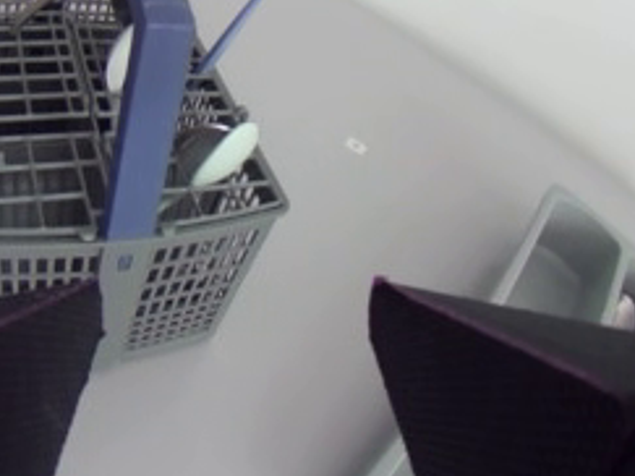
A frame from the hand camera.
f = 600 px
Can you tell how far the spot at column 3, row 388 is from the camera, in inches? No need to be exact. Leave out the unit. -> 3
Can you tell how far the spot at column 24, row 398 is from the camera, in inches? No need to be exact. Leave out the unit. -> 3
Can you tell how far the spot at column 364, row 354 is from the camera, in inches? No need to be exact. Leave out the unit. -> 15
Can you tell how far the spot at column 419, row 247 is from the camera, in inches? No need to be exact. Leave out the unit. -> 18
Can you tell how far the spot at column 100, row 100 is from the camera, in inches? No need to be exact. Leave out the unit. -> 10
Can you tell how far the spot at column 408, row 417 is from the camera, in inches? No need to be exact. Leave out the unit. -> 4
